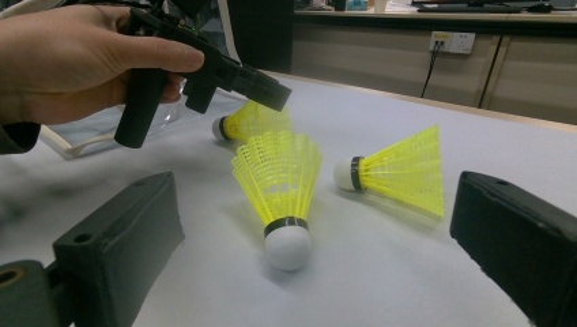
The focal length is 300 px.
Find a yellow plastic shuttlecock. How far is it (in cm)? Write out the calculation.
Pixel: (276, 160)
Edge pixels: (265, 256), (281, 132)
Apparent size = √((281 - 265)² + (256 - 132)²) = 125 px
True size ≈ 7.8 cm
Distance from the camera = focal length × true size / apparent size = 300 × 7.8 / 125 = 18.7 cm
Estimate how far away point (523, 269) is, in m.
0.070
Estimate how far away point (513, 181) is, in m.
0.249
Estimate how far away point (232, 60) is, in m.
0.230
